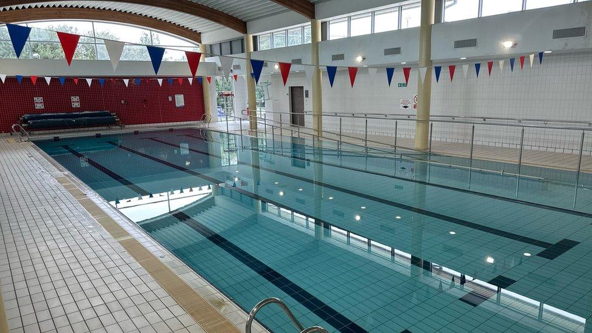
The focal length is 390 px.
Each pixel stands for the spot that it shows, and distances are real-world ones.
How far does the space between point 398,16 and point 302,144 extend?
173 inches

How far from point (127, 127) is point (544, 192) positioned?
50.2 ft

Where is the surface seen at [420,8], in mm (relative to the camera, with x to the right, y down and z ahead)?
(3276, -4181, 10219)

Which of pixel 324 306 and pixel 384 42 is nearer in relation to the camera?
pixel 324 306

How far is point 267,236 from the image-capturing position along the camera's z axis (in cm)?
455

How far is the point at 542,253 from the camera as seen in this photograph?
12.7 feet

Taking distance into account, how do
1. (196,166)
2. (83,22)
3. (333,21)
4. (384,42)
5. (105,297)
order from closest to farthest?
(105,297), (196,166), (384,42), (333,21), (83,22)

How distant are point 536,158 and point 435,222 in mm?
4377

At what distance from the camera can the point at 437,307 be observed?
299 cm

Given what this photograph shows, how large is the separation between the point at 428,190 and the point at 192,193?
384 centimetres

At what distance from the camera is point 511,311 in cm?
291

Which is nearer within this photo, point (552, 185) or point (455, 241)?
point (455, 241)

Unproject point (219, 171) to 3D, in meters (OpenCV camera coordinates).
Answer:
(-1.57, 0.11, 7.91)

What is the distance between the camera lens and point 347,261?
3.84 meters

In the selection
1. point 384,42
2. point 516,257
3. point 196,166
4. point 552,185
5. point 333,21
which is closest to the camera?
point 516,257

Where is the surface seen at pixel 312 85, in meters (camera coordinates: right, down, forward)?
(0.53, -2.66, 12.68)

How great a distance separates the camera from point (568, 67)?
796 centimetres

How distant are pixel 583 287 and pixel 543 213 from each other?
6.34 feet

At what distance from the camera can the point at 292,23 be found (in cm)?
1292

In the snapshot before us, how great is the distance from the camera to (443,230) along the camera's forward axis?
15.0ft

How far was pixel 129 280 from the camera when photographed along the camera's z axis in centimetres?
312

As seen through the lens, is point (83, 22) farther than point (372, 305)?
Yes

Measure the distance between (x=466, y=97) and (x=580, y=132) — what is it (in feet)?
8.87
